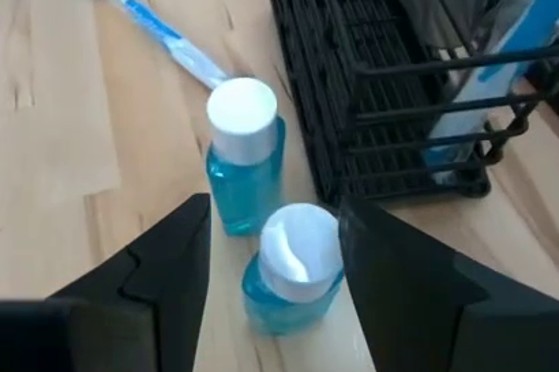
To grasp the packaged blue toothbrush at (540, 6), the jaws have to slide right.
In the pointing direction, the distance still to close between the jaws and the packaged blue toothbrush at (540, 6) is 34 mm.
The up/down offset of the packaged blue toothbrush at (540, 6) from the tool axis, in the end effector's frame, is 46 mm up.
